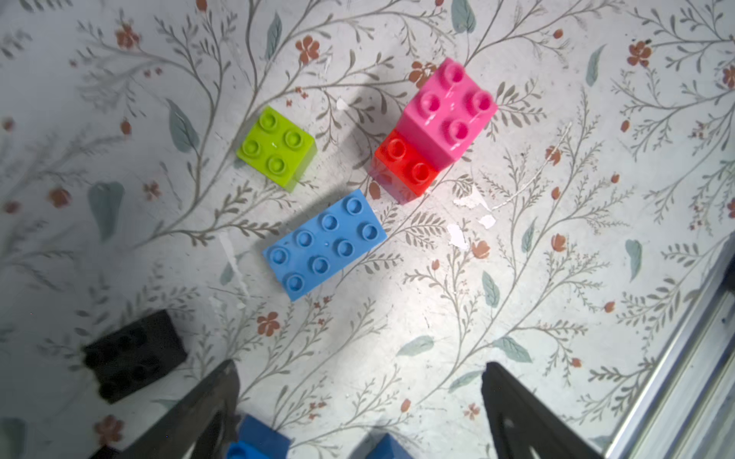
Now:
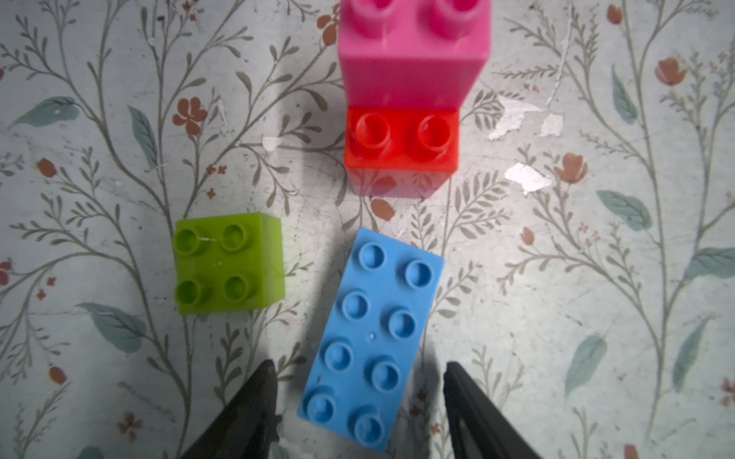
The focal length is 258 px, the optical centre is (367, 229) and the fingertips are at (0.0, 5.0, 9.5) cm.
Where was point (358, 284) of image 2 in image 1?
[337, 214]
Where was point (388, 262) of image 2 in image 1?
[360, 215]
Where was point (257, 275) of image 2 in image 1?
[291, 168]
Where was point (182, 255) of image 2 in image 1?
[261, 126]
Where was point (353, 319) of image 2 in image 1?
[325, 228]
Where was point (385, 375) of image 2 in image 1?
[320, 266]
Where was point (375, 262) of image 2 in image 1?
[354, 210]
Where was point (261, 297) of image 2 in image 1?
[285, 180]
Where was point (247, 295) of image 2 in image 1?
[280, 173]
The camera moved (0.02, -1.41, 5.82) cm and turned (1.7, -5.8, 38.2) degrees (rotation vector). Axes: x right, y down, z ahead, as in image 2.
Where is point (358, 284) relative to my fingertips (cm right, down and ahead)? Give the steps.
Same point in image 1: (337, 214)
Lens distortion: small, but non-square pixels can throw off triangulation
Depth ≈ 8.8 cm
Right of the camera = (x − centre x) × depth ÷ focal length = (358 − 367) × 8.8 ÷ 258 = -0.3 cm
Down from the camera = (y − centre y) × depth ÷ focal length = (284 − 229) × 8.8 ÷ 258 = 1.9 cm
Offset = (right, down, depth) − fingertips = (-0.3, 1.9, 8.8) − (0.0, 5.0, 9.5) = (-0.3, -3.1, -0.7) cm
Would closing now pinch that exact spot? no
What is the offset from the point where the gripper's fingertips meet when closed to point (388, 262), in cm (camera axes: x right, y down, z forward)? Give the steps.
Same point in image 1: (360, 215)
Lens distortion: small, but non-square pixels can throw off triangulation
Depth ≈ 8.8 cm
Right of the camera = (x − centre x) × depth ÷ focal length = (388 − 367) × 8.8 ÷ 258 = 0.7 cm
Down from the camera = (y − centre y) × depth ÷ focal length = (262 − 229) × 8.8 ÷ 258 = 1.1 cm
Offset = (right, down, depth) − fingertips = (0.7, 1.1, 8.8) − (0.0, 5.0, 9.5) = (0.7, -3.9, -0.7) cm
Would closing now pinch that exact spot? no
